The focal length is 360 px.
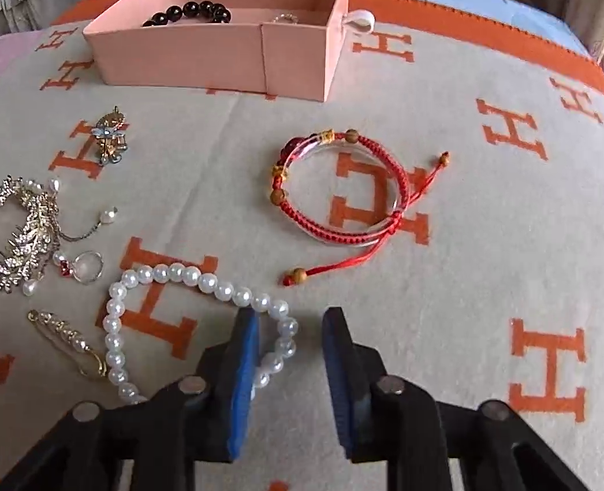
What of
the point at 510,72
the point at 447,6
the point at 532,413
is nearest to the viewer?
the point at 532,413

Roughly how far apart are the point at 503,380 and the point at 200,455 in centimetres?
11.6

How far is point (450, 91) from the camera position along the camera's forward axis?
0.20 m

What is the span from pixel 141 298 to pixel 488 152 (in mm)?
193

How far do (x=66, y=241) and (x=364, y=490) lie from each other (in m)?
0.17

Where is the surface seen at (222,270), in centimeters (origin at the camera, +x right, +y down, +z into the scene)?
(-3.3, 1.0, 14.3)

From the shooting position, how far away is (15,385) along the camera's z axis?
0.11 metres

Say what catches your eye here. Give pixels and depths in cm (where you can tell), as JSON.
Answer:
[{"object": "white pearl bracelet", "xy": [196, 323]}, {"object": "red braided cord bracelet", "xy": [346, 190]}, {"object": "pink cardboard box", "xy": [219, 53], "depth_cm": 17.8}, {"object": "dark beaded bracelet", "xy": [189, 14]}]

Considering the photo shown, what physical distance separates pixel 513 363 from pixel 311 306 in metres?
0.09

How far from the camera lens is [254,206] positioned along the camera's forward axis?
15.8 cm

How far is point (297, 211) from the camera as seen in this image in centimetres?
14.8

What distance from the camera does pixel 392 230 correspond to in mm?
148

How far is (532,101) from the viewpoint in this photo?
0.667 ft

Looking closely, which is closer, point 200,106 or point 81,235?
point 81,235

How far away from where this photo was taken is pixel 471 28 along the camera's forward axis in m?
0.26

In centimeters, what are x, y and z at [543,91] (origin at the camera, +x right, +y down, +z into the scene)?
(19.3, -11.8, 21.2)

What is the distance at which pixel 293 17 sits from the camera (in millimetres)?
241

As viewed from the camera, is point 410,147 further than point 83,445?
Yes
